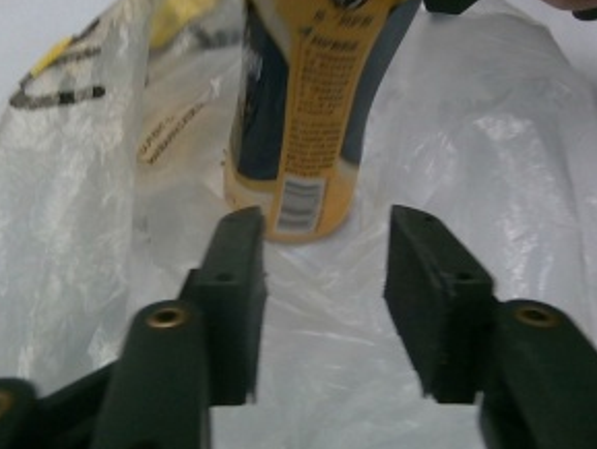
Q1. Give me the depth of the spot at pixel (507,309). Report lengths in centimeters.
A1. The depth is 7.2 cm.

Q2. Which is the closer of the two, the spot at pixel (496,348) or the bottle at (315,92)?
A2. The spot at pixel (496,348) is the nearer one.

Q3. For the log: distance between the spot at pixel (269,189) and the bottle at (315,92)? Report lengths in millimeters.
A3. roughly 48 mm

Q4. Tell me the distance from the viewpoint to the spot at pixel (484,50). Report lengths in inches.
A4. 13.2 in from the camera.

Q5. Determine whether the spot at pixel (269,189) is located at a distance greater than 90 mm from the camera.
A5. yes

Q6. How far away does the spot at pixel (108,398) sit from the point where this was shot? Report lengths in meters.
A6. Roughly 0.056 m from the viewpoint.

